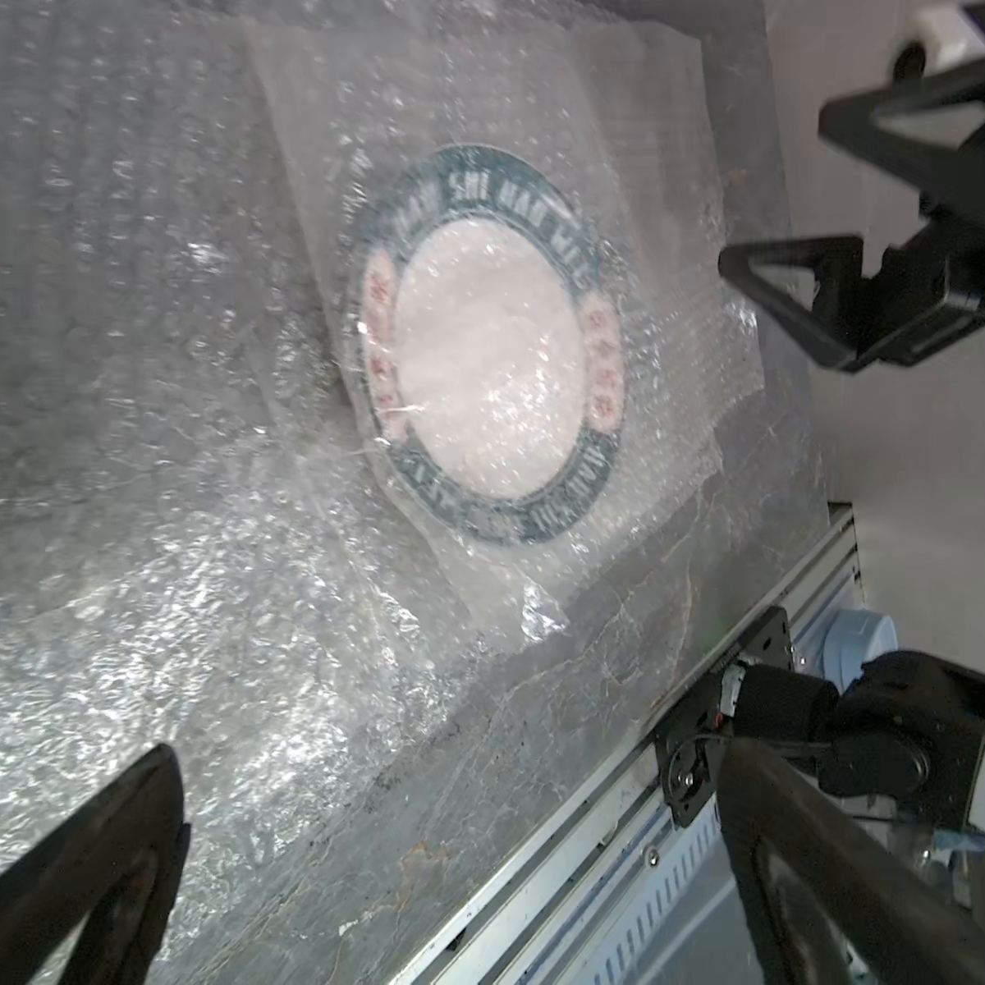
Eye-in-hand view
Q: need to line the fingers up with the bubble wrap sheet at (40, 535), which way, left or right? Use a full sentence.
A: Measured against the claw, the bubble wrap sheet at (40, 535) lies left.
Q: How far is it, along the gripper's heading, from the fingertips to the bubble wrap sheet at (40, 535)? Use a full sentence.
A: Only counting the approach direction, the bubble wrap sheet at (40, 535) is forward of the fingertip plane by 0.08 m.
